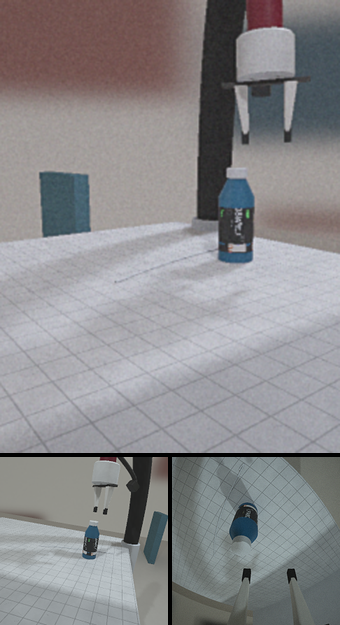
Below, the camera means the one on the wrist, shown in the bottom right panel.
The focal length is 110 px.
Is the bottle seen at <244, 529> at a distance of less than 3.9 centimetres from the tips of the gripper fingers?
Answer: No
